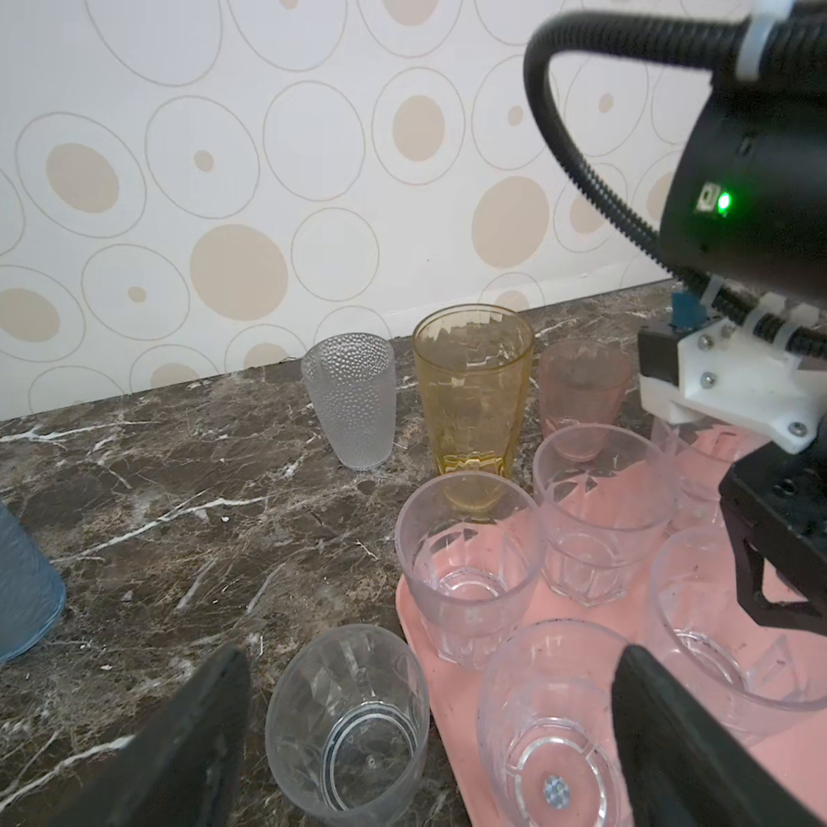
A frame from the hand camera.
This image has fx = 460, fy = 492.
Measured horizontally, which is nearer the left border of the photo: the frosted whitish dimpled tumbler at x=347, y=366 or the tall amber-yellow translucent tumbler at x=476, y=340? -> The frosted whitish dimpled tumbler.
From the camera's angle, does the frosted whitish dimpled tumbler at x=347, y=366 head right if it's pushed at the tall amber-yellow translucent tumbler at x=476, y=340? -> Yes.
